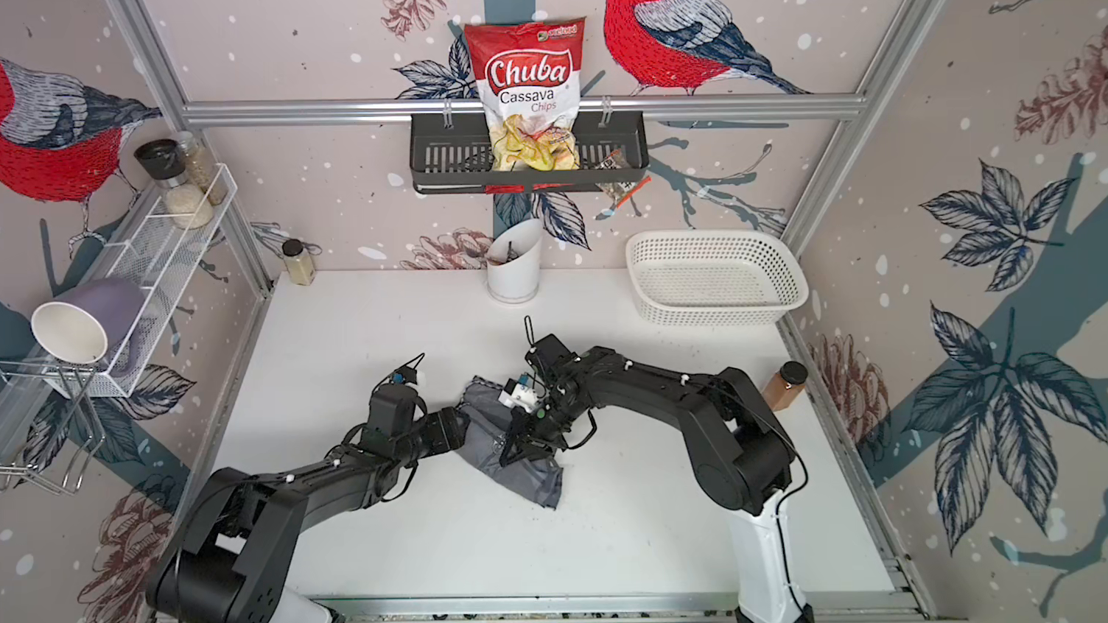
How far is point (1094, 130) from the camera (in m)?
0.601
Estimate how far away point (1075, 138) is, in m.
0.620
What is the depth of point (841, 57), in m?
0.914
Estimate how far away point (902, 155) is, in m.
0.988
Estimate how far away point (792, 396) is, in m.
0.977
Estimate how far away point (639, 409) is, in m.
0.668
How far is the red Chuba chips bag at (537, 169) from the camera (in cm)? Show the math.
True span ≈ 14.1 cm
Endpoints: (495, 169), (579, 169)
Span in pixels = 579 − 495 = 84 px
Focal length ≈ 540 px
Distance from the camera = focal length × true span ÷ span in pixels = 540 × 14.1 ÷ 84 = 90.6 cm
